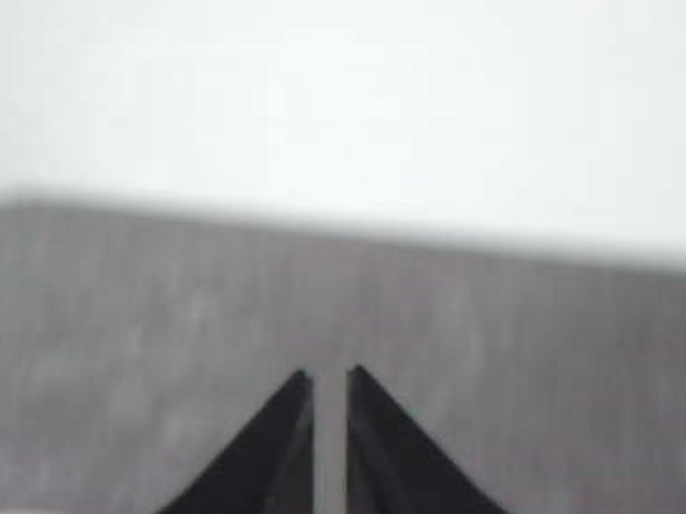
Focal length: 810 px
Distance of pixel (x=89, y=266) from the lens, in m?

roughly 0.834 metres

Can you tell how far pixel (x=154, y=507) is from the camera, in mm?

roughly 499 millimetres

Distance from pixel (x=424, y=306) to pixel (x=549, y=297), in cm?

roughly 10.7 centimetres

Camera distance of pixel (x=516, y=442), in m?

roughly 0.535 metres

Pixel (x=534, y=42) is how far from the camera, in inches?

roughly 28.1 inches

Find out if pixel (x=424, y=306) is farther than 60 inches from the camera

no

